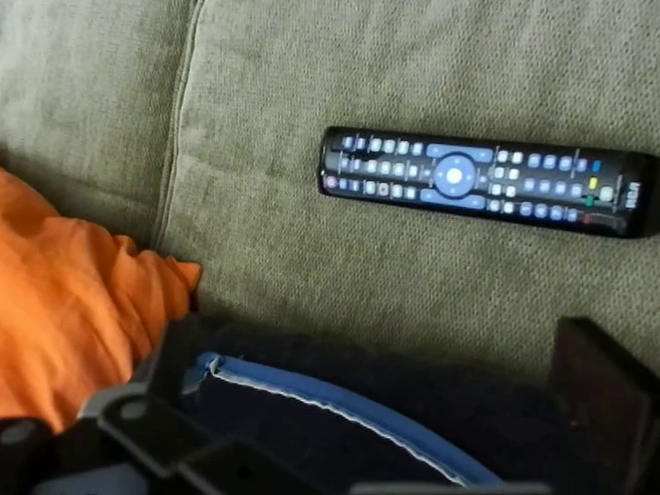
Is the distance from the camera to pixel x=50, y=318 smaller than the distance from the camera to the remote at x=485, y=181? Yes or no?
No.
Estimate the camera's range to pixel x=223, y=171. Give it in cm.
Depth: 52 centimetres.
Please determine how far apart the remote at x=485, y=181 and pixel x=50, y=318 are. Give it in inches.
I'd say 13 inches.
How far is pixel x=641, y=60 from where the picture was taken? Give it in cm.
38 centimetres from the camera.
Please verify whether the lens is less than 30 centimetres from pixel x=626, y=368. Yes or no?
Yes.
